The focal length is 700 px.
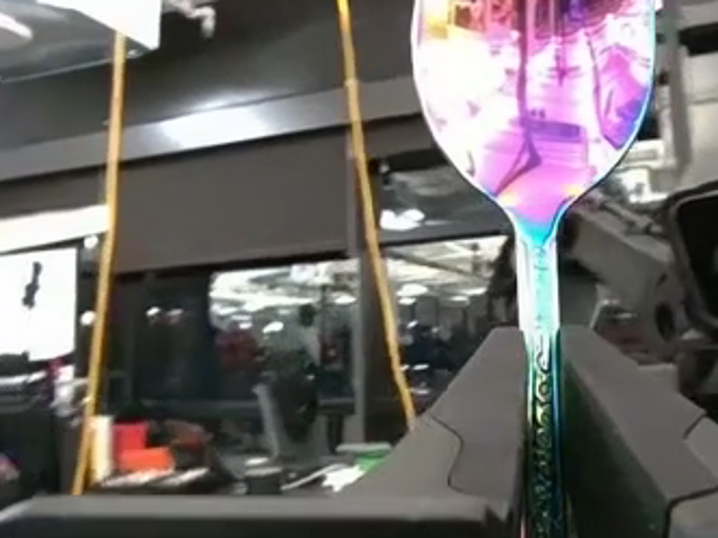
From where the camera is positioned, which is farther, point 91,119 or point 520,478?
point 91,119

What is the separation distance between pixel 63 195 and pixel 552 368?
12.860ft

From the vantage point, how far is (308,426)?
10.822 ft

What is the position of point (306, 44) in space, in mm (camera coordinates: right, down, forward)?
(-234, -1039, 3254)

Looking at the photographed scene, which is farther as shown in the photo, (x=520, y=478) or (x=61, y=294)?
(x=61, y=294)

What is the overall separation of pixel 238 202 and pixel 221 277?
0.39 metres

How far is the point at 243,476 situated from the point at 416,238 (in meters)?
1.36

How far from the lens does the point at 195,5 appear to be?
11.591 feet

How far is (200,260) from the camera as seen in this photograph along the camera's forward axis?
3.40 m

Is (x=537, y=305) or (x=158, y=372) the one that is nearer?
(x=537, y=305)

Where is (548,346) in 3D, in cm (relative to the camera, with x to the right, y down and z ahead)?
(2.7, 1.1, 9.7)

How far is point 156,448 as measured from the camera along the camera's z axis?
2.44 m

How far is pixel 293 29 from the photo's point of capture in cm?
329.1

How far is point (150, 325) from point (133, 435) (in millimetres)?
1137

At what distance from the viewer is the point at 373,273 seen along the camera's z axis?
10.494 ft

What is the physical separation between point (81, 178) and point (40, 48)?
0.63 metres

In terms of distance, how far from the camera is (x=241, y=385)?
3.43 meters

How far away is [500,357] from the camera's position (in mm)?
90

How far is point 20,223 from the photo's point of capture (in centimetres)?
379.5

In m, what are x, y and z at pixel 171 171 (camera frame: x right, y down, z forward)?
(-0.870, -0.468, 3.489)

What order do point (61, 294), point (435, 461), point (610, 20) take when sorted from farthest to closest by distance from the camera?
point (61, 294)
point (610, 20)
point (435, 461)

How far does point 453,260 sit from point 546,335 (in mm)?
3034

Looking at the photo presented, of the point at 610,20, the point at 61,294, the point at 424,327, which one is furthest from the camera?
the point at 424,327
